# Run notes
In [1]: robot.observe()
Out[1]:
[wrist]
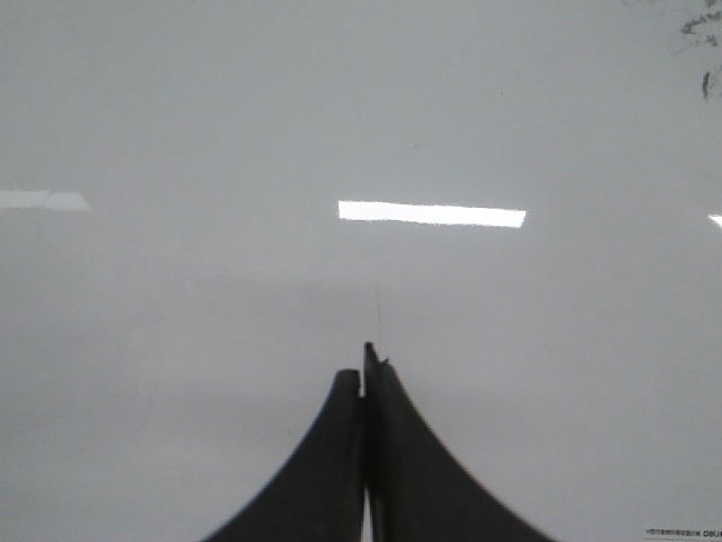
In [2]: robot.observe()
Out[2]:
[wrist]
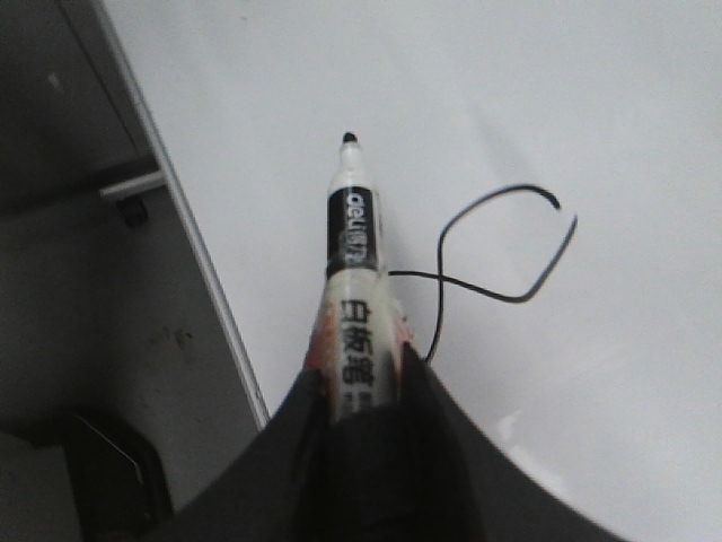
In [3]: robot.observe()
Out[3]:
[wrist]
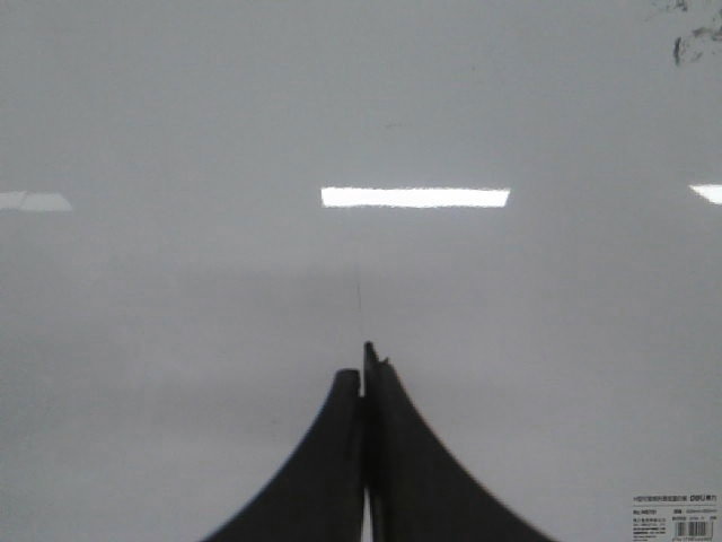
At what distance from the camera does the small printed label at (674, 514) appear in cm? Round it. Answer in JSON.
{"answer_cm": 29}

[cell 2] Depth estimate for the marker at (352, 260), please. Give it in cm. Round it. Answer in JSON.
{"answer_cm": 13}

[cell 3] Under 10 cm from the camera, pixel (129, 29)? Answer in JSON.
{"answer": false}

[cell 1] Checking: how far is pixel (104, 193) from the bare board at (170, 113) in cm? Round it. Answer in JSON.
{"answer_cm": 6}

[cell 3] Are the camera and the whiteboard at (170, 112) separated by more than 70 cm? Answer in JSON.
{"answer": false}

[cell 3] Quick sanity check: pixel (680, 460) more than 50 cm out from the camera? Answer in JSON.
{"answer": false}

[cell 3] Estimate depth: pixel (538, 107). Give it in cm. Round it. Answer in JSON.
{"answer_cm": 30}

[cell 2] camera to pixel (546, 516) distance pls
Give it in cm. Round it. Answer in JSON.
{"answer_cm": 6}

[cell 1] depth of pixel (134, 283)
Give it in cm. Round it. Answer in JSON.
{"answer_cm": 32}

